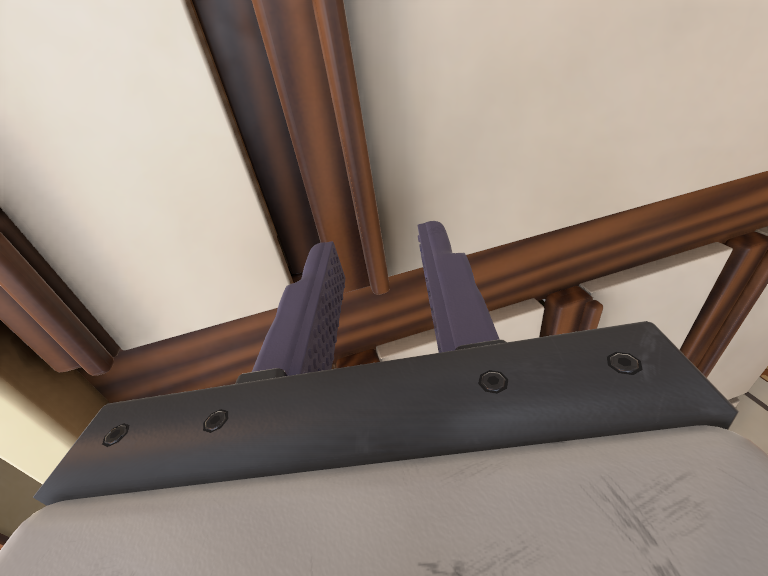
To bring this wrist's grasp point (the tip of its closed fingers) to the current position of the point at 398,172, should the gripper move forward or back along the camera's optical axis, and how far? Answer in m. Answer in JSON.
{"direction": "forward", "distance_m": 0.048}

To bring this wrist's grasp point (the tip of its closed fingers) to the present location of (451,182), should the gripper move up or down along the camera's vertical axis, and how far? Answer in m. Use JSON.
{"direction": "up", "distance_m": 0.049}

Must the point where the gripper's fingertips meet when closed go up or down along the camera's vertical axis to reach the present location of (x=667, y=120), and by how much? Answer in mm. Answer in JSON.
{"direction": "up", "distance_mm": 95}

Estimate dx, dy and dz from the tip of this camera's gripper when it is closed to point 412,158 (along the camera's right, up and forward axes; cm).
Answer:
(1.8, 5.8, 4.6)

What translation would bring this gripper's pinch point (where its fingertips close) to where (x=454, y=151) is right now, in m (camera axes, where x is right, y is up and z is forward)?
(0.043, 0.063, 0.050)

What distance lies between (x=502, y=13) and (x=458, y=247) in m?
0.13

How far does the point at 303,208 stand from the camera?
0.706ft

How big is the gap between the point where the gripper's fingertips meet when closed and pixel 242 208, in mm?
86

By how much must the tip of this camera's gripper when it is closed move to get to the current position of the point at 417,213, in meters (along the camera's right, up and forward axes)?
(0.023, 0.031, 0.066)

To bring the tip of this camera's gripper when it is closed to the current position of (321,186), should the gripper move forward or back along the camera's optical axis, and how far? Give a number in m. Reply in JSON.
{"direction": "forward", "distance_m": 0.034}

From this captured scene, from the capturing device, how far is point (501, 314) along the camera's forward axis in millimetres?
302

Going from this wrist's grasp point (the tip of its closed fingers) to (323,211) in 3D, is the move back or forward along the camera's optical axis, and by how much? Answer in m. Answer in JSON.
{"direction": "forward", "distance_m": 0.042}

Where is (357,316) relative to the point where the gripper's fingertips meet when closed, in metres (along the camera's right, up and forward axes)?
(-0.019, -0.038, 0.122)

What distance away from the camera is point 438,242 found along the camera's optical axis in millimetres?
127

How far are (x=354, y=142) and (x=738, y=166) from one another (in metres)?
0.31

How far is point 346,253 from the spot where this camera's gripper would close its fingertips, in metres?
0.07

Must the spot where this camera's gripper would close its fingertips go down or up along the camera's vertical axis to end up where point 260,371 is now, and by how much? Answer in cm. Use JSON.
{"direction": "down", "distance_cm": 3.6}

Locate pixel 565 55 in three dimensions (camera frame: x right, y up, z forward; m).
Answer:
(0.098, 0.126, 0.189)

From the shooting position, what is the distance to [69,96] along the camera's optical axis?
0.14 m
